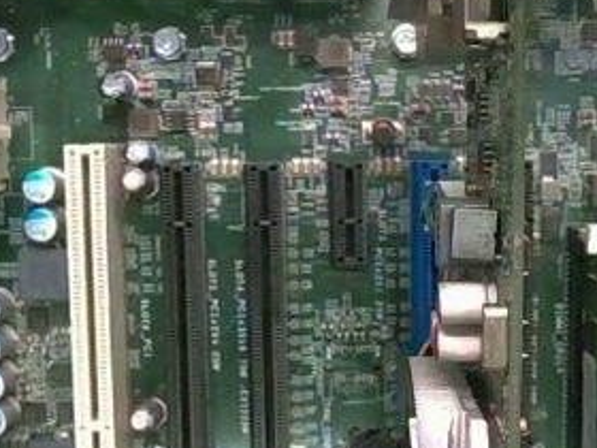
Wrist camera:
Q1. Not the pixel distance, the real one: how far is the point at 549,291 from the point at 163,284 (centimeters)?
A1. Around 9.7cm.

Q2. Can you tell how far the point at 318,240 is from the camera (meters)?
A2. Around 0.212m.

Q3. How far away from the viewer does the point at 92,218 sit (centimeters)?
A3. Around 20.2cm.

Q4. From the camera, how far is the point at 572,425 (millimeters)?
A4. Around 210mm.

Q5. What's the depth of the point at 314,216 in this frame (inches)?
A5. Around 8.3in.

